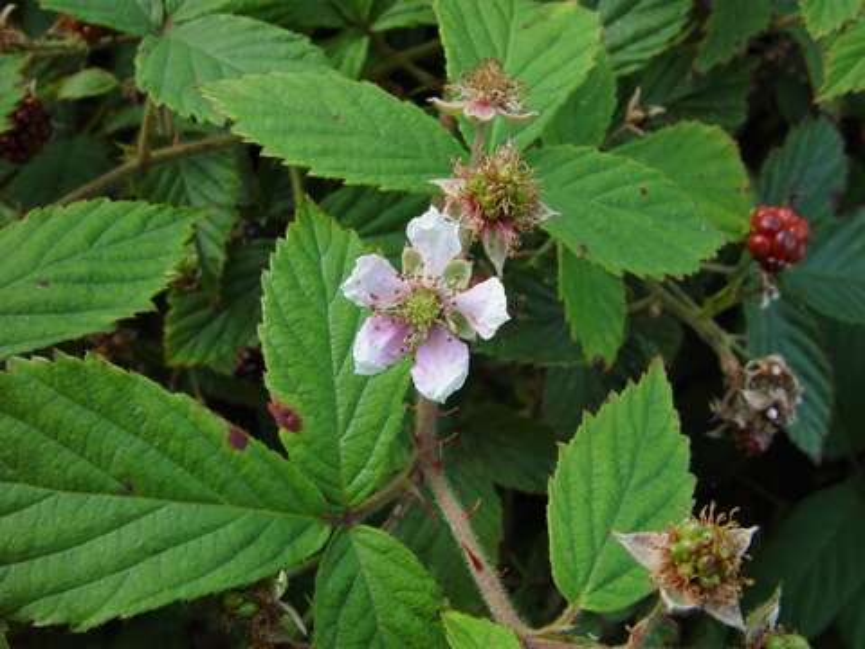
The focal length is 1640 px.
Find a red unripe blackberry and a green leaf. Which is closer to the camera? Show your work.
Red unripe blackberry: at (777, 237), depth ~ 29.8 cm
Green leaf: at (328, 363), depth ~ 24.0 cm
Compare the depths: 24.0 < 29.8
Answer: green leaf
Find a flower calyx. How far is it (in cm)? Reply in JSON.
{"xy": [485, 94], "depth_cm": 25.0}
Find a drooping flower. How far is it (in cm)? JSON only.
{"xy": [424, 307], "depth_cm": 24.2}
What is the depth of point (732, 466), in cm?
36.1
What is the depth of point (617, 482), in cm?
24.2
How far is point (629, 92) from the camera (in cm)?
33.8
